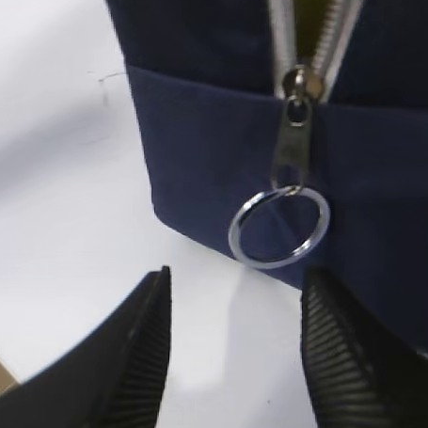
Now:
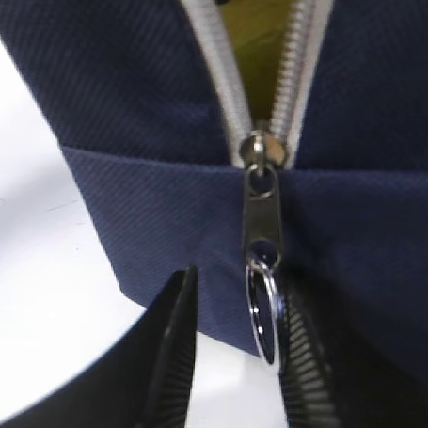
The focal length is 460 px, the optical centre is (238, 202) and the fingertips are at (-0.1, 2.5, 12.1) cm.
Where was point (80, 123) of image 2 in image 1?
[148, 44]
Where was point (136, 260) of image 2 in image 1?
[176, 181]
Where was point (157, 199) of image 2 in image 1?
[204, 122]
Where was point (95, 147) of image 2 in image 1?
[157, 68]
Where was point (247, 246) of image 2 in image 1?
[276, 171]
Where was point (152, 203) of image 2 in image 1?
[199, 126]
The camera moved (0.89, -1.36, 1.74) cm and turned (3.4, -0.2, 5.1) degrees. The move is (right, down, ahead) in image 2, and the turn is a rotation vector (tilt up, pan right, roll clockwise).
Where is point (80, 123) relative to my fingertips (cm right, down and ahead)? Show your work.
Match in image 1: (148, 44)
Lens distortion: small
Corrected for the turn = (148, 44) rotated by (-3.4, 0.2, -5.1) degrees = (139, 82)
Shift in x = 139 − 80 = 59 px
Pixels from centre = 139 − 238 = -99 px
Depth = (focal length × move right − pixels from centre × move ahead) / shift = (460 × 0.89 − (-99) × 1.74) / 59 = (409.4 − (-172.26)) / 59 = 581.66 / 59 = 9.9 cm
Right of the camera = (x − centre x) × depth / focal length = (80 − 238) × 9.9 / 460 = -3.4 cm
Down from the camera = (y − centre y) × depth / focal length = (123 − 202) × 9.9 / 460 = -1.7 cm
Offset = (right, down, depth) − fingertips = (-3.4, -1.7, 9.9) − (-0.1, 2.5, 12.1) = (-3.3, -4.2, -2.2) cm
Between the fingers? no
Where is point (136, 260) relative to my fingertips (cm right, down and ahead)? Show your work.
Match in image 1: (176, 181)
Lens distortion: small
Corrected for the turn = (176, 181) rotated by (-3.4, 0.2, -5.1) degrees = (177, 214)
Shift in y = 214 − 260 = -46 px
Pixels from centre = 214 − 202 = 12 px
Depth = (focal length × move down − pixels from centre × move ahead) / shift = (460 × (-1.36) − 12 × 1.74) / (-46) = (-625.6 − 20.88) / (-46) = -646.48 / (-46) = 14.1 cm
Right of the camera = (x − centre x) × depth / focal length = (136 − 238) × 14.1 / 460 = -3.1 cm
Down from the camera = (y − centre y) × depth / focal length = (260 − 202) × 14.1 / 460 = 1.8 cm
Offset = (right, down, depth) − fingertips = (-3.1, 1.8, 14.1) − (-0.1, 2.5, 12.1) = (-3.0, -0.7, 2.0) cm
Between the fingers? no
